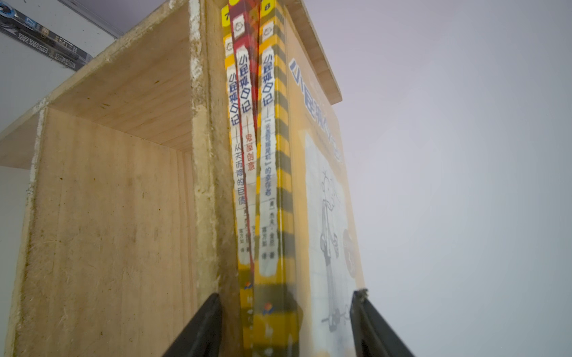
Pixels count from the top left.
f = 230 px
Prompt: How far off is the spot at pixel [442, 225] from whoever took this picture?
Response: approx. 0.380 metres

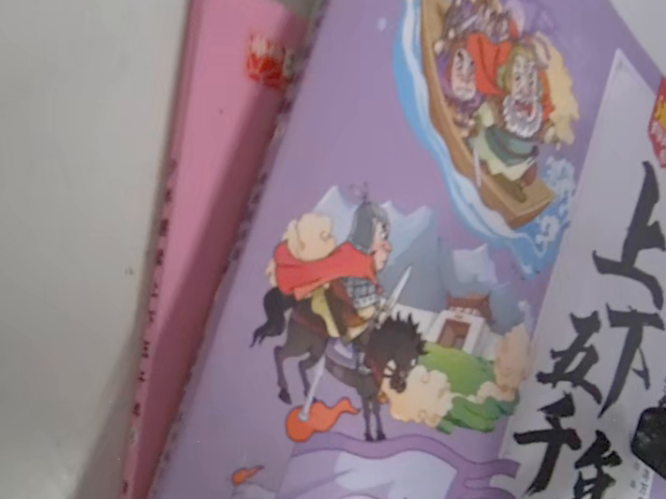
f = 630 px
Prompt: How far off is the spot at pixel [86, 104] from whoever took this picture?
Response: approx. 0.109 metres

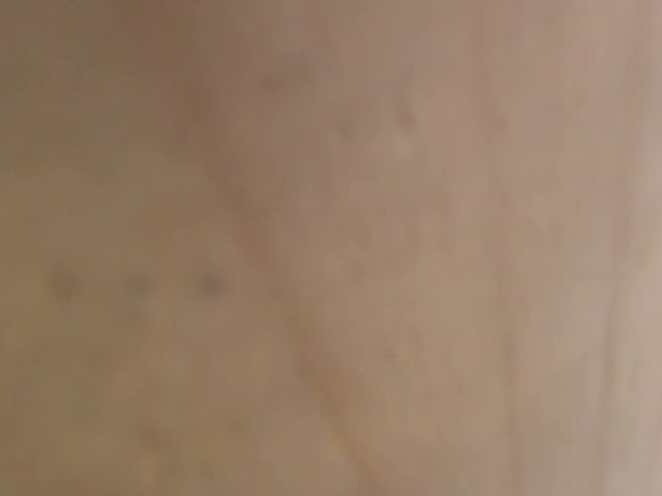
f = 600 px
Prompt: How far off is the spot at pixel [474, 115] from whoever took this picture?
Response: approx. 0.048 metres

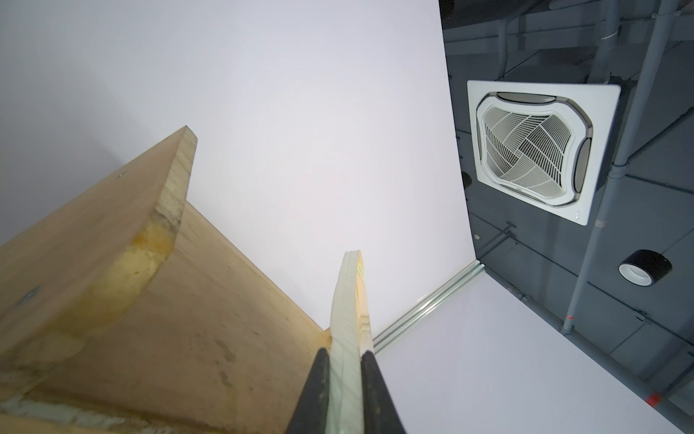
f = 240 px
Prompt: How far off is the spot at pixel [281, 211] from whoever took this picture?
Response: approx. 0.506 metres

